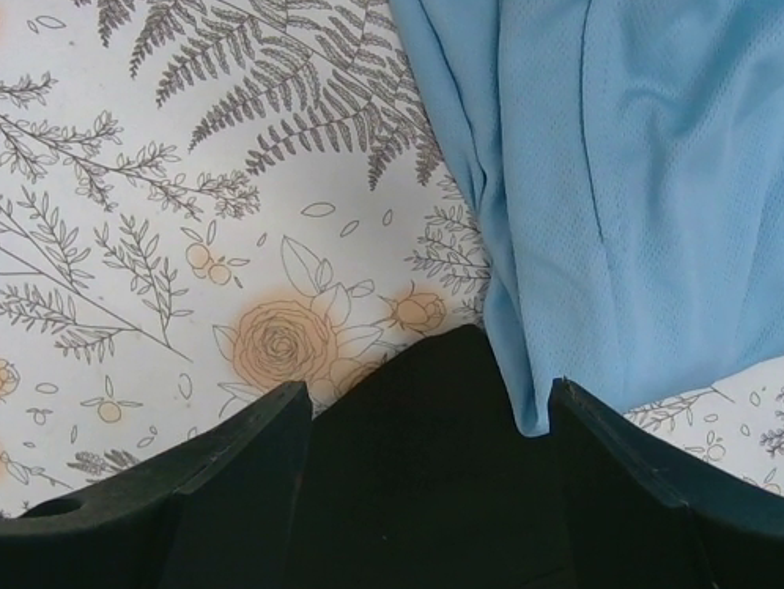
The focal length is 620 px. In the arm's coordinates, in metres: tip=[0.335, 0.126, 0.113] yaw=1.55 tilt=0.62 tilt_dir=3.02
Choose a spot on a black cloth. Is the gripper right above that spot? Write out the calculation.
Black cloth: pixel (427, 578)
Going straight down, the gripper lands at: (413, 297)
Error right in the image ≈ 0.004 m
Error up in the image ≈ -0.120 m
Image right, in the arm's axes = (cos(yaw), sin(yaw)) = (cos(1.55), sin(1.55)) = (0.021, 1.000)
Image up, in the arm's axes = (-sin(yaw), cos(yaw)) = (-1.000, 0.021)
Move = error right · image right + error up · image up = 0.004 · (0.021, 1.000) + (-0.120) · (-1.000, 0.021) = (0.120, 0.001) m
New position = tip + move = (0.335, 0.126) + (0.120, 0.001) = (0.455, 0.127) m
Length of the move = √(0.120² + 0.001²) = 0.120 m
Lined up (within 0.02 m)? 0.120 ≥ 0.02, so no
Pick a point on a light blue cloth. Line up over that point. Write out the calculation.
Light blue cloth: pixel (682, 118)
Going straight down, the gripper lands at: (413, 297)
Error right in the image ≈ 0.087 m
Error up in the image ≈ 0.067 m
Image right, in the arm's axes = (cos(yaw), sin(yaw)) = (cos(1.55), sin(1.55)) = (0.021, 1.000)
Image up, in the arm's axes = (-sin(yaw), cos(yaw)) = (-1.000, 0.021)
Move = error right · image right + error up · image up = 0.087 · (0.021, 1.000) + 0.067 · (-1.000, 0.021) = (-0.065, 0.088) m
New position = tip + move = (0.335, 0.126) + (-0.065, 0.088) = (0.270, 0.214) m
Length of the move = √((-0.065)² + 0.088²) = 0.109 m
Lined up before moving (within 0.02 m)? 0.109 ≥ 0.02, so no
